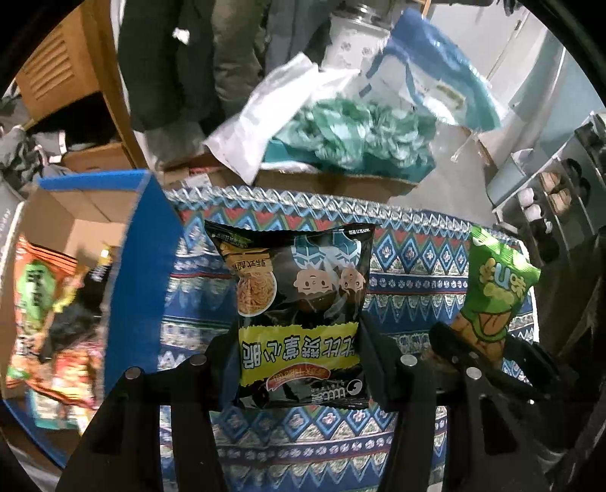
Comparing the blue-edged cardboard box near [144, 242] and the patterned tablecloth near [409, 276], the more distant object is the patterned tablecloth.
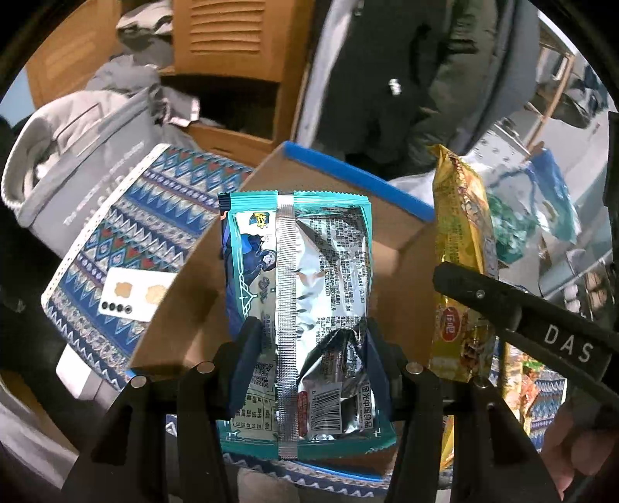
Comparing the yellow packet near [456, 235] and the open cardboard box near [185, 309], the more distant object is the open cardboard box.
